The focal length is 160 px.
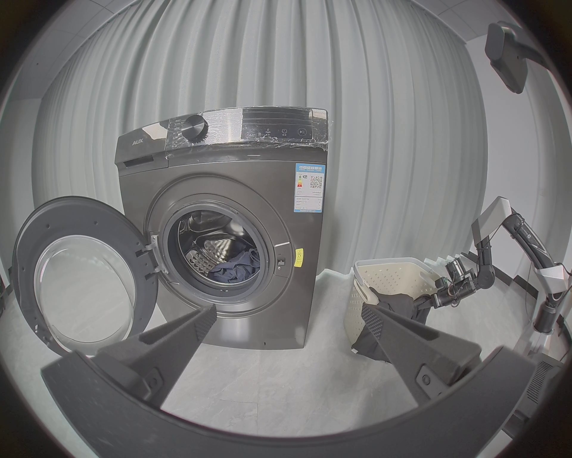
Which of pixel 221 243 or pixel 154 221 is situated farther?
pixel 221 243

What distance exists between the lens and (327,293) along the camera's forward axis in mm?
916

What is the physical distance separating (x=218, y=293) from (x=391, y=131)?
122.9cm

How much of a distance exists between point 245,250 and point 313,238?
17.59 inches

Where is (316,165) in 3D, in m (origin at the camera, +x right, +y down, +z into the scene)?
(0.069, -0.140, 0.322)

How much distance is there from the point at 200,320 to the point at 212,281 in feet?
1.668

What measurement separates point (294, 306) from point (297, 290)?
0.070 metres

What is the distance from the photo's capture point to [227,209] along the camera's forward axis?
356mm

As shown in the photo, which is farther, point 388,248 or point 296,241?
point 388,248

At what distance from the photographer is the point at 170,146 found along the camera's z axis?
11.14 inches

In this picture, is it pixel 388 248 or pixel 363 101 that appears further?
pixel 388 248

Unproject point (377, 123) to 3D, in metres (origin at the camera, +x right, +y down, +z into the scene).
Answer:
(0.559, -0.639, 0.741)

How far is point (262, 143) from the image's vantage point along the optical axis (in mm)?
296

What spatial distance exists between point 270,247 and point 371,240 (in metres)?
0.886

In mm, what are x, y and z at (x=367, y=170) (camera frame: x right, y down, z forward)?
(499, -356, 840)

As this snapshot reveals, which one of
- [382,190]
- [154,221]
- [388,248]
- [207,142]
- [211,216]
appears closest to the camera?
[207,142]

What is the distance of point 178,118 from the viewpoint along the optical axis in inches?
10.78

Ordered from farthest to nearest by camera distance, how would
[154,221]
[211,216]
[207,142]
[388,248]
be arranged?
[388,248]
[211,216]
[154,221]
[207,142]

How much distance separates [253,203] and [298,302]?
32.7 centimetres

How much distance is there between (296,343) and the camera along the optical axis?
1.772 ft

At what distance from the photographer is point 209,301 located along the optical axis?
0.452 m

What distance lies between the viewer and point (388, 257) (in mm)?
1060

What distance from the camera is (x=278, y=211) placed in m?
0.357
